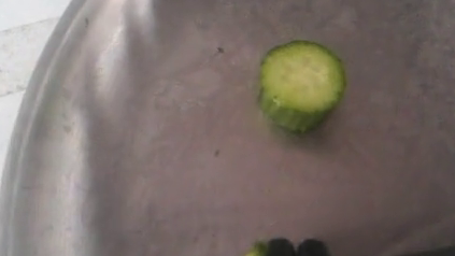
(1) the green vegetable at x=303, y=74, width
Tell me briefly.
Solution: The estimated width of the green vegetable at x=303, y=74 is 2.4 cm.
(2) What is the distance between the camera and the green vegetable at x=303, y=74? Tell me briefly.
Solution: The green vegetable at x=303, y=74 is at a depth of 14.7 cm.
